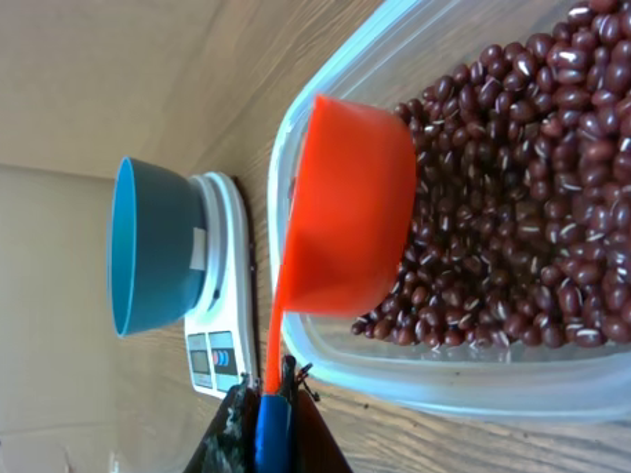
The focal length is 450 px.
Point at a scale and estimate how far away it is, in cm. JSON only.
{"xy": [220, 337], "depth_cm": 40.7}
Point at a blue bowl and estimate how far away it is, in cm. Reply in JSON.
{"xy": [158, 222], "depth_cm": 35.7}
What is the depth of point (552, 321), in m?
0.124
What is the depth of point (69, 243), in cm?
110.3
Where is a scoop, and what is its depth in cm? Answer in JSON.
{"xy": [315, 288], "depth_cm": 11.1}
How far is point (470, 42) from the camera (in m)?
0.137
